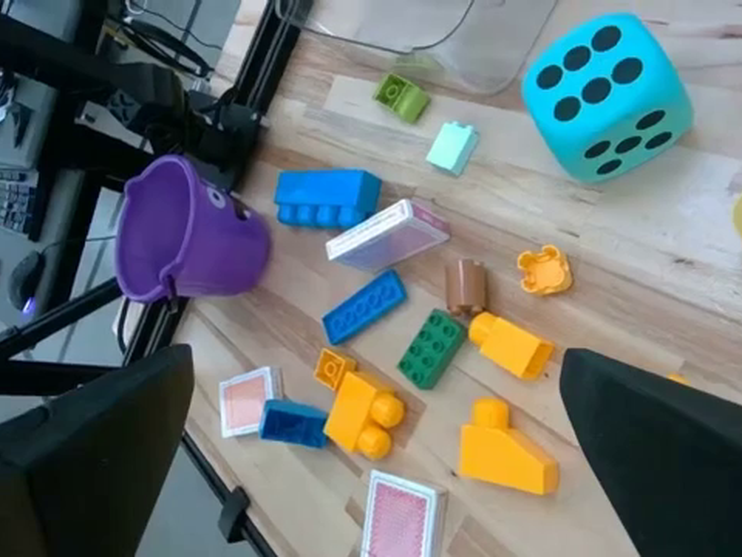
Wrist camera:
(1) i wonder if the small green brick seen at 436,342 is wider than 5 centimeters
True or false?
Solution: false
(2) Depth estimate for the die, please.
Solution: 31.2 centimeters
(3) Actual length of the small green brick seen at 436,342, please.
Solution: 6.4 centimeters
